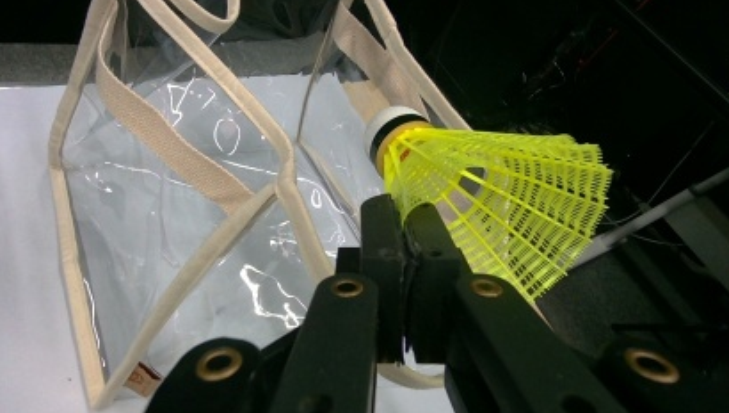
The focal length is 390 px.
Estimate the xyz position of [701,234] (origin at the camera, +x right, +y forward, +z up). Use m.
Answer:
(1.065, 1.220, -0.087)

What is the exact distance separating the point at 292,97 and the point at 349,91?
0.082 m

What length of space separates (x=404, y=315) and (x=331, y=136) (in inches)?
15.47

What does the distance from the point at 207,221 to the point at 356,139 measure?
0.203m

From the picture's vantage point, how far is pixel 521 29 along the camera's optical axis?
54.41 inches

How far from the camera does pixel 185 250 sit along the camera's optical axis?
32.5 cm

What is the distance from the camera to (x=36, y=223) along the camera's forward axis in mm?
297

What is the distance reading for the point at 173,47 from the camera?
9.56 inches

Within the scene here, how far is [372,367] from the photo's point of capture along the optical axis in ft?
0.176

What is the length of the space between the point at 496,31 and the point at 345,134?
1.154 meters

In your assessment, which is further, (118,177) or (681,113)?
(681,113)

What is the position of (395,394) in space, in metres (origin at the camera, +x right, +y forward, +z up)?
(0.026, 0.319, -0.155)

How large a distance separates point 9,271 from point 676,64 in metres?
1.051

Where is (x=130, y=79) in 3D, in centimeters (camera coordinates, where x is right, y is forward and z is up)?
(-14.5, 23.6, 7.9)

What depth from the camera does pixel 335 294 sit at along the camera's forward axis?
70mm

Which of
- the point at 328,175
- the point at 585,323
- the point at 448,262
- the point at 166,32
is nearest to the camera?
the point at 448,262

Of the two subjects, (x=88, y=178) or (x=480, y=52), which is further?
(x=480, y=52)

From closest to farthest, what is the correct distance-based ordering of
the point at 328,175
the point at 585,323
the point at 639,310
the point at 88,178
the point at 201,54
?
the point at 201,54 → the point at 88,178 → the point at 328,175 → the point at 585,323 → the point at 639,310

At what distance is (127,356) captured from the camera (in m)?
0.216

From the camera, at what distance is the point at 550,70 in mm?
1576

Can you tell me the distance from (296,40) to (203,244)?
0.212 m

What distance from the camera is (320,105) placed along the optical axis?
0.479 meters

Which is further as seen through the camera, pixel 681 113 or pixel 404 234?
pixel 681 113
